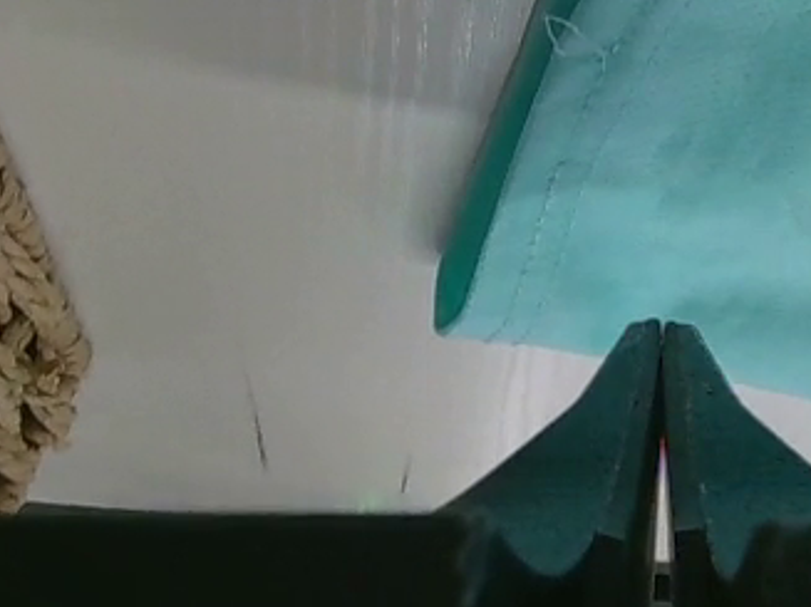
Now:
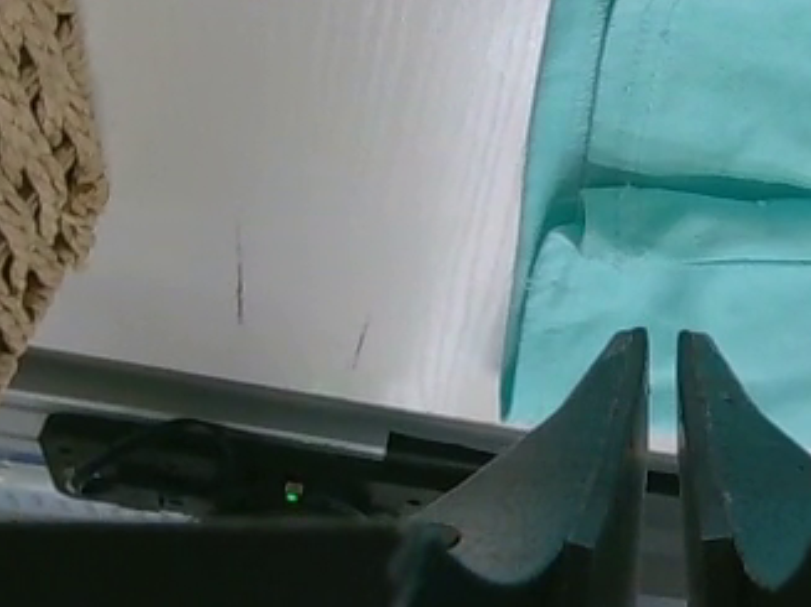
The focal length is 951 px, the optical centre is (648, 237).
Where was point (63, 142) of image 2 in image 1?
[14, 318]
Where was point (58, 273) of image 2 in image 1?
[30, 462]
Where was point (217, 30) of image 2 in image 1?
[182, 171]
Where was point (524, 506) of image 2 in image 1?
on the gripper
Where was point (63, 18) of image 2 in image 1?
out of view
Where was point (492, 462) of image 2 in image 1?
on the gripper
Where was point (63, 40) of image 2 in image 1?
out of view
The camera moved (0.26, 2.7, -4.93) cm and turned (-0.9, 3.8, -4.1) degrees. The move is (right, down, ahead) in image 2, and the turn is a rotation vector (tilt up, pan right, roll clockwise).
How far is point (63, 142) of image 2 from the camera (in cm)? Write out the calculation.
Same point in image 1: (14, 318)
Lens distortion: small
With the camera's turn undone = (14, 318) rotated by (0.9, -3.8, 4.1) degrees = (-85, 257)
Parallax in x = -85 - 63 = -148 px
Pixels from centre = -85 - 648 = -733 px
Depth = (focal length * move right - pixels from centre * move ahead) / parallax = (951 * 0.26 - (-733) * (-4.93)) / (-148) = (247.26 - 3613.69) / (-148) = -3366.43 / (-148) = 22.7 cm
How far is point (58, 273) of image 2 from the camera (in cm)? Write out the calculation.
Same point in image 1: (30, 462)
Lens distortion: small
With the camera's turn undone = (30, 462) rotated by (0.9, -3.8, 4.1) degrees = (-77, 408)
Parallax in x = -77 - 58 = -135 px
Pixels from centre = -77 - 648 = -725 px
Depth = (focal length * move right - pixels from centre * move ahead) / parallax = (951 * 0.26 - (-725) * (-4.93)) / (-135) = (247.26 - 3574.25) / (-135) = -3326.99 / (-135) = 24.6 cm
